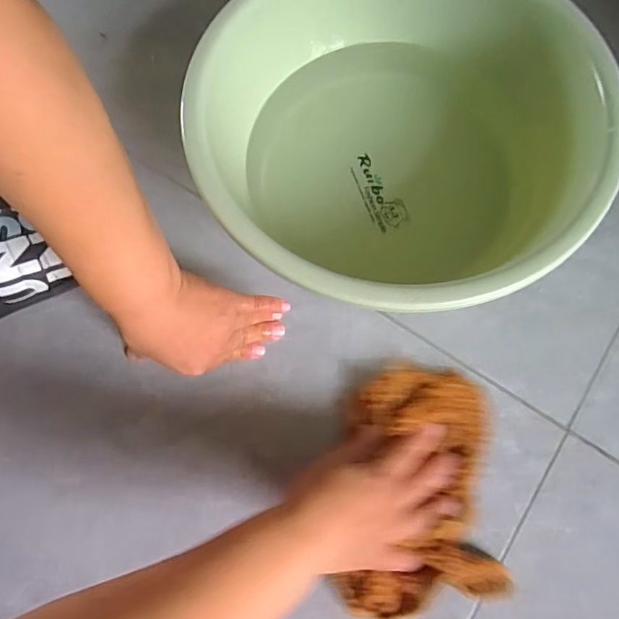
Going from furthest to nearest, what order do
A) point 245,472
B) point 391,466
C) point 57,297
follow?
point 57,297 → point 245,472 → point 391,466

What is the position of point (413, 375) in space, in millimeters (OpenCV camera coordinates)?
(95, 59, 453)

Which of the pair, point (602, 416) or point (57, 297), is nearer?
point (602, 416)

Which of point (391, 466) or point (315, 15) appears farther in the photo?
point (315, 15)

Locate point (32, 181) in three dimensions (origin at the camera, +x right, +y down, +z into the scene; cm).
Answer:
(-14.4, -6.7, 25.8)

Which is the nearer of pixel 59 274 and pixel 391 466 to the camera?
pixel 391 466

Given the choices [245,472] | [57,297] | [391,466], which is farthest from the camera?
[57,297]

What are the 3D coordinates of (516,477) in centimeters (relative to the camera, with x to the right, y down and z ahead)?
(18.1, 14.6, 43.9)

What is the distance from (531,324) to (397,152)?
0.707 ft

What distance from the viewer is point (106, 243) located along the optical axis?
302mm

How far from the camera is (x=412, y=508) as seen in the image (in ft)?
1.329

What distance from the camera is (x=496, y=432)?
439 mm

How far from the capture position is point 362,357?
1.547 ft

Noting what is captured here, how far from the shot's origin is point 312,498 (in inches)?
13.62

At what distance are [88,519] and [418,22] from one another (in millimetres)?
560

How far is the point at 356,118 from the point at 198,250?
213 mm

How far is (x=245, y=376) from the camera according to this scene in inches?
18.56

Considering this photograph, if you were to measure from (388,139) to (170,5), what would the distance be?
13.48 inches

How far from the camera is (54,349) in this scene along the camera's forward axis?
0.488 metres

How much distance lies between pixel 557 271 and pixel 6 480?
55.2 centimetres

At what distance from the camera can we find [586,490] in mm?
437

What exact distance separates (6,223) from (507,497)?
51.6cm

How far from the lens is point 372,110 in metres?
0.511
